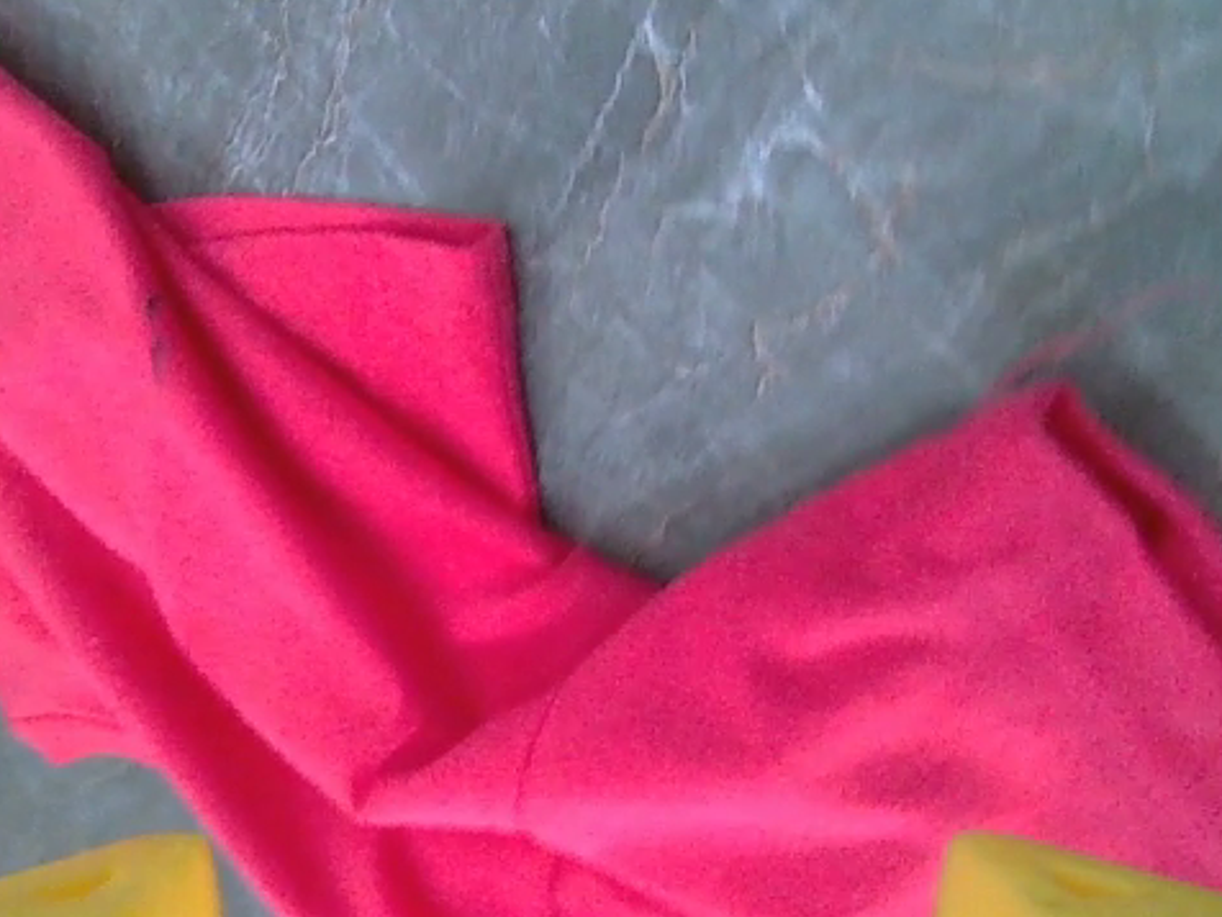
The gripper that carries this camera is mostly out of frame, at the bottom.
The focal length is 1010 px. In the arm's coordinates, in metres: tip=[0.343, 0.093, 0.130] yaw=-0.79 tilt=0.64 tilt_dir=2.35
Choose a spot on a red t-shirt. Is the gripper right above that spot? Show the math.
Red t-shirt: at (512, 666)
Going straight down, the gripper lands at: (919, 520)
Error right in the picture ≈ -0.085 m
Error up in the picture ≈ -0.063 m
Picture right, in the arm's axes = (cos(yaw), sin(yaw)) = (cos(-0.79), sin(-0.79)) = (0.704, -0.710)
Picture up, in the arm's axes = (-sin(yaw), cos(yaw)) = (0.710, 0.704)
Move = error right × picture right + error up × picture up = -0.085 × (0.704, -0.710) + (-0.063) × (0.710, 0.704) = (-0.105, 0.016) m
Target = tip + move = (0.343, 0.093) + (-0.105, 0.016) = (0.238, 0.109) m
Length of the move = √((-0.105)² + 0.016²) = 0.106 m
Lined up (within 0.02 m)? 0.106 ≥ 0.02, so no
